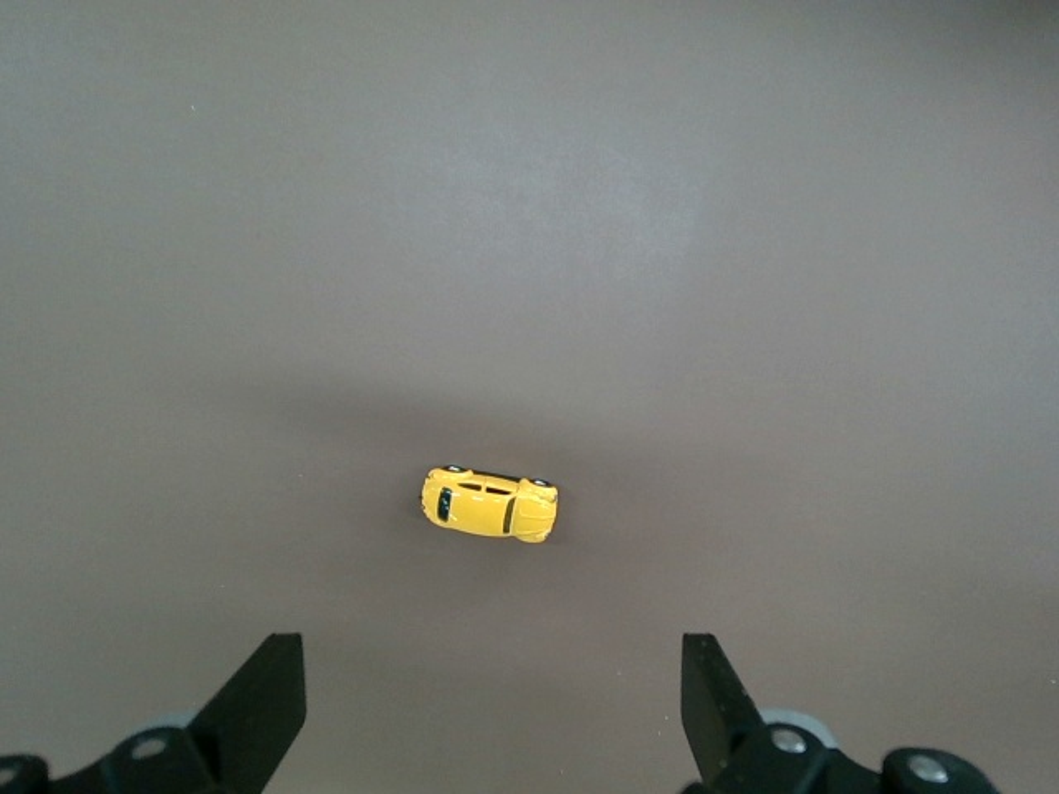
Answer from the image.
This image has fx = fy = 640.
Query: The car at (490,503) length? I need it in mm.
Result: I'd say 106 millimetres.
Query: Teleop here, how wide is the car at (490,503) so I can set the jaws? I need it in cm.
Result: Best guess: 4.6 centimetres.
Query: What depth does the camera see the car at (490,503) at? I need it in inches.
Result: About 19.0 inches from the camera.
